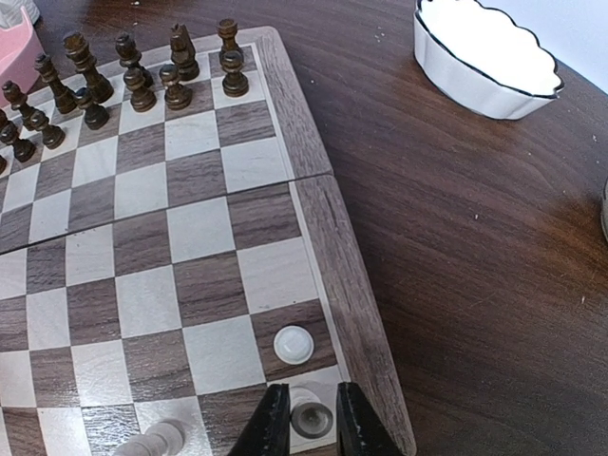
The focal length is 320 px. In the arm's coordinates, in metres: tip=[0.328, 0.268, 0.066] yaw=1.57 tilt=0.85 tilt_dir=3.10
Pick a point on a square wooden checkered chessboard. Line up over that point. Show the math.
Square wooden checkered chessboard: at (172, 237)
Where the gripper would land: (310, 390)
Error right in the picture ≈ -0.064 m
Error up in the picture ≈ 0.067 m
Picture right, in the arm's axes = (cos(yaw), sin(yaw)) = (cos(1.57), sin(1.57)) = (0.001, 1.000)
Picture up, in the arm's axes = (-sin(yaw), cos(yaw)) = (-1.000, 0.001)
Move = error right × picture right + error up × picture up = -0.064 × (0.001, 1.000) + 0.067 × (-1.000, 0.001) = (-0.067, -0.064) m
Goal = tip + move = (0.328, 0.268) + (-0.067, -0.064) = (0.261, 0.204) m
Length of the move = √((-0.067)² + (-0.064)²) = 0.093 m
Lined up already (within 0.02 m)? 0.093 ≥ 0.02, so no
